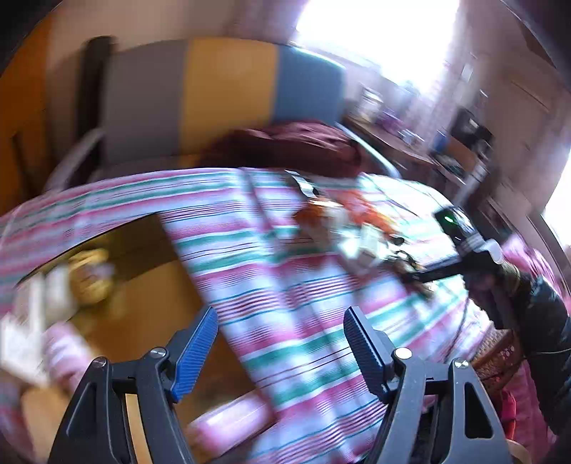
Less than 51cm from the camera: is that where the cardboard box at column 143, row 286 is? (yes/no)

yes

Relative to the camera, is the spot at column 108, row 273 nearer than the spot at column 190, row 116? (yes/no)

yes

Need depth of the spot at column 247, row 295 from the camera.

Maybe 25.3cm.

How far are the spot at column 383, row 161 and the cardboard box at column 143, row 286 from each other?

Just about 89.3cm.

